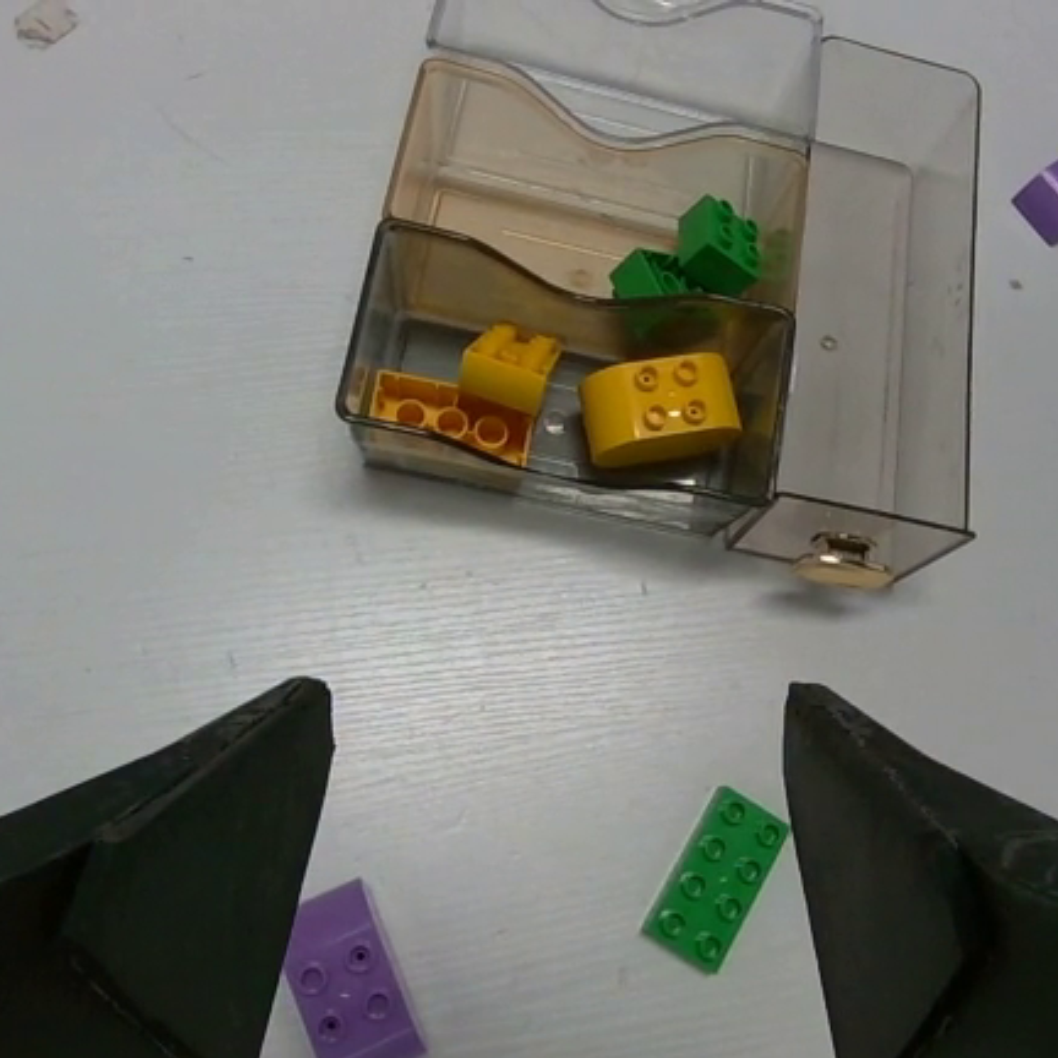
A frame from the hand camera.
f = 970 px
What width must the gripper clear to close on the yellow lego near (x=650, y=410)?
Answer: 4.0 centimetres
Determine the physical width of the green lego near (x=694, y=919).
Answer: 3.3 centimetres
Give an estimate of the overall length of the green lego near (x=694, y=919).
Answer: 6.3 centimetres
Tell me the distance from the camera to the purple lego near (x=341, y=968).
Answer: 31.0 centimetres
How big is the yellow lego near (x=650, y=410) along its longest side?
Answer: 6.0 centimetres
